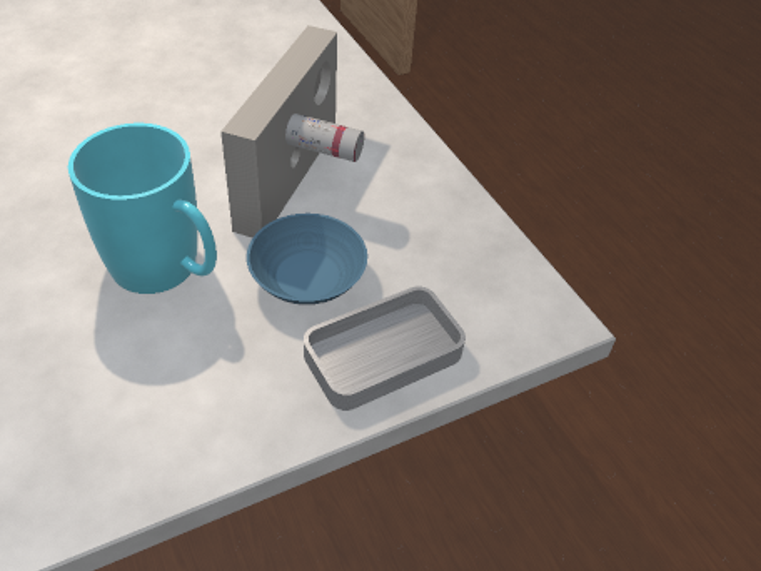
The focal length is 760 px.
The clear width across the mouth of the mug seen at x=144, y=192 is 89 mm.
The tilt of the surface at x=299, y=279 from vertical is 90°.
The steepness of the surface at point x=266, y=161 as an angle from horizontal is 90°.
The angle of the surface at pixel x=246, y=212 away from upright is 0°.
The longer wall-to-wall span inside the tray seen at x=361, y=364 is 116 mm.
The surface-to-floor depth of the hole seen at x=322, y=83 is 10 mm.
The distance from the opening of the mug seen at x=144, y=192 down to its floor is 118 mm.
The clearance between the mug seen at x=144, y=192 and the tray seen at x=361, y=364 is 95 mm.
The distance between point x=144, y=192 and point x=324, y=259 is 188 mm.
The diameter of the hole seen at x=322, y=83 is 44 mm.
